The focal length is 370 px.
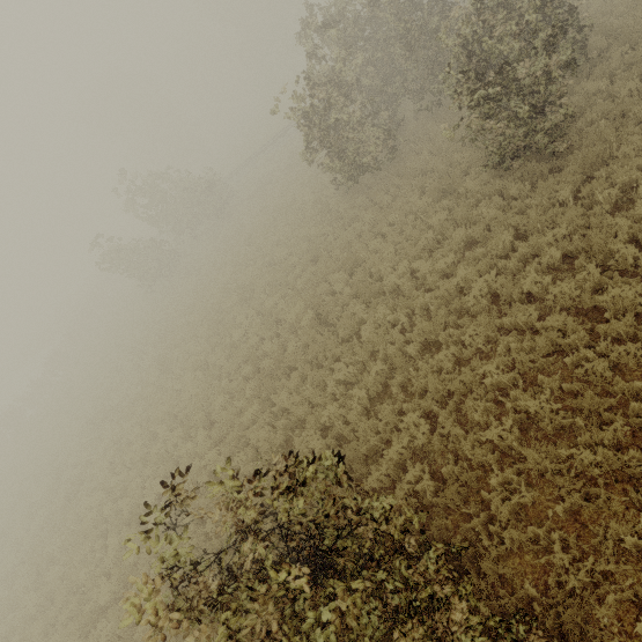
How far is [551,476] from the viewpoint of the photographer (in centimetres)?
602

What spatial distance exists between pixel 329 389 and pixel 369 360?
4.56 ft

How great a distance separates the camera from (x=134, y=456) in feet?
46.3

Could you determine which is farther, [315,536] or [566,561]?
[566,561]

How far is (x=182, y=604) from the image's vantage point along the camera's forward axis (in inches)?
161

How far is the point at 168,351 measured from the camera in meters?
20.0

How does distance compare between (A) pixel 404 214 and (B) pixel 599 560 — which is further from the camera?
(A) pixel 404 214

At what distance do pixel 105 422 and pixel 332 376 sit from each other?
600 inches

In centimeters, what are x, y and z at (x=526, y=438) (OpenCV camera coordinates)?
(340, 194, 619)

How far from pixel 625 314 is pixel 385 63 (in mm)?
14189

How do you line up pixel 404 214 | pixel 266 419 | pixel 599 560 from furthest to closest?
pixel 404 214 → pixel 266 419 → pixel 599 560

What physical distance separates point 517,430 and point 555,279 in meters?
3.78

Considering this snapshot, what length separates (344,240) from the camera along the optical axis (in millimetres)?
14575

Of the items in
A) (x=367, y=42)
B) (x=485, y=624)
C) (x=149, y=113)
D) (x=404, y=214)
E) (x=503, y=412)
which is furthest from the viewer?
(x=149, y=113)

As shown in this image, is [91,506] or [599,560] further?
[91,506]

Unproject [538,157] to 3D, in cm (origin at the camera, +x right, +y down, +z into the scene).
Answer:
(636, -478, 1078)

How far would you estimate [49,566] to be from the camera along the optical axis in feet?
45.6

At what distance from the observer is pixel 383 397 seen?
933 centimetres

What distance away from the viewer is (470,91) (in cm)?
846

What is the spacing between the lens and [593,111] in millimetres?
10401

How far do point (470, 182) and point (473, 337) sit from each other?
574 cm
